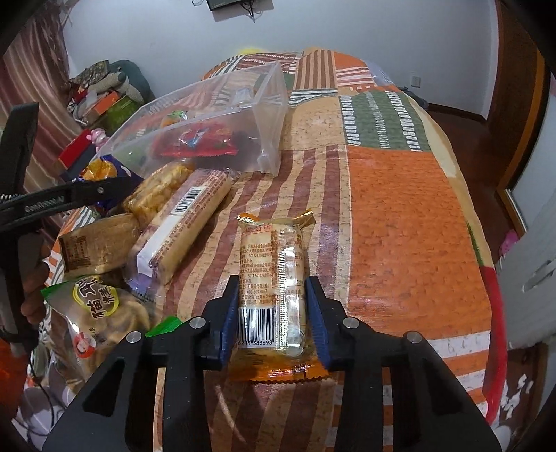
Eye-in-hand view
Depth order question: does the cracker pack at (273, 288) come after pixel (211, 80) going away from the camera? Answer: nope
If you stretched a string from the cracker pack at (273, 288) straight to the quilt at (399, 226), how long would it be? Roughly is fine. Answer: My estimate is 0.10 metres.
Would you say pixel (411, 258) or pixel (233, 247) is farther from the camera? Answer: It would be pixel (233, 247).
Kindly provide the distance between pixel (233, 247) and pixel (211, 80). Roughly is fine. Answer: They're about 0.26 metres apart.
